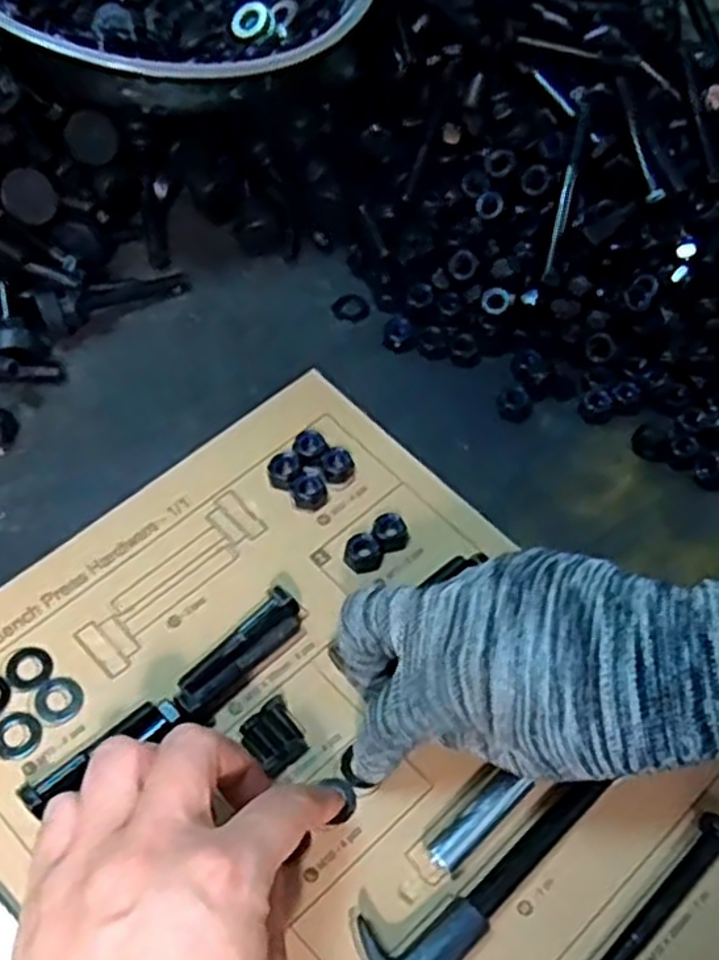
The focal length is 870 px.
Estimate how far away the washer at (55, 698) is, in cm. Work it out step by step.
Edge pixels: (33, 701), (83, 701)
Actual span ≈ 2.1 cm
Span in the image = 83 − 33 = 50 px
Depth = focal length × actual span ÷ span in the image = 870 × 2.1 ÷ 50 = 36.5 cm
